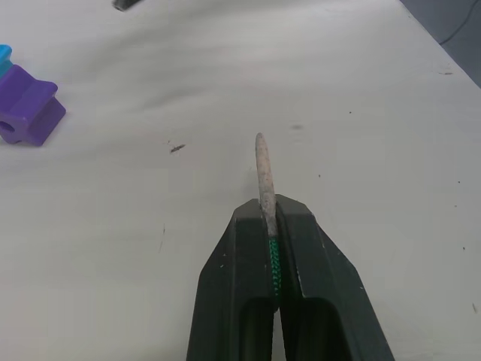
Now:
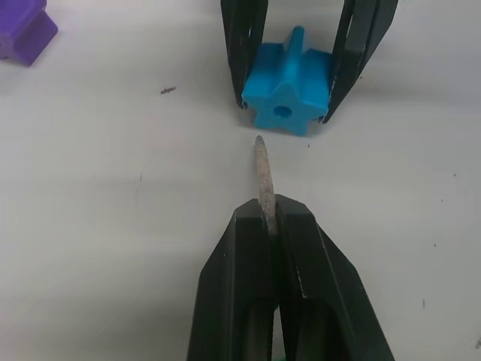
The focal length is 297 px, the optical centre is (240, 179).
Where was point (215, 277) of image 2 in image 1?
on the gripper
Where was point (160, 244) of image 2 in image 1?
hidden
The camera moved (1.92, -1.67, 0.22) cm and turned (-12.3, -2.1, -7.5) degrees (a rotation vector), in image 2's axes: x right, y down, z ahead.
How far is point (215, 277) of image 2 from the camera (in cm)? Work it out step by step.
Same point in image 1: it moves with the camera, so can't triangulate
Depth by eye ≈ 6.5 cm
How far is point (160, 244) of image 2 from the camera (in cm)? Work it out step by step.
Same point in image 1: hidden, so can't triangulate
Depth by eye ≈ 10.9 cm
